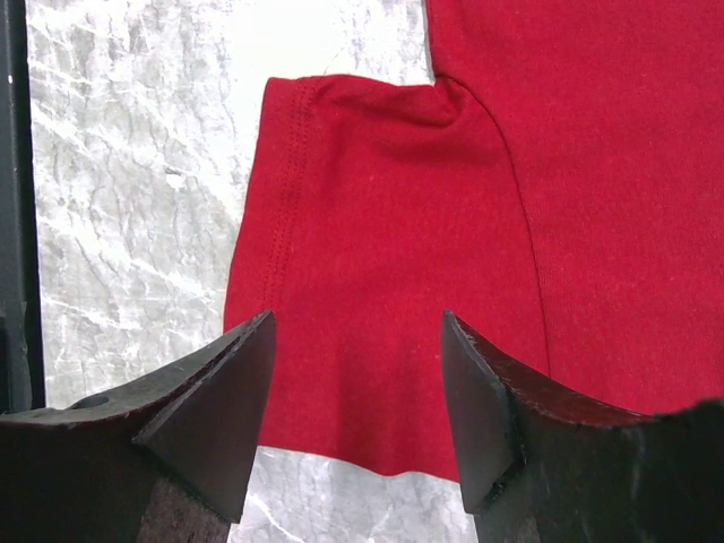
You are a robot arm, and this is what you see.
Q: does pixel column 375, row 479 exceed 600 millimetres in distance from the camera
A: No
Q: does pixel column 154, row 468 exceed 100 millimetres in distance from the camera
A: No
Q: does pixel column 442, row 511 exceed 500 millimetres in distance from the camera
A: No
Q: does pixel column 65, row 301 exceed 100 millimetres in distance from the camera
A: Yes
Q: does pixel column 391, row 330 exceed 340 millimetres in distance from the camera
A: No
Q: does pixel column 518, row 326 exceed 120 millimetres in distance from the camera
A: Yes
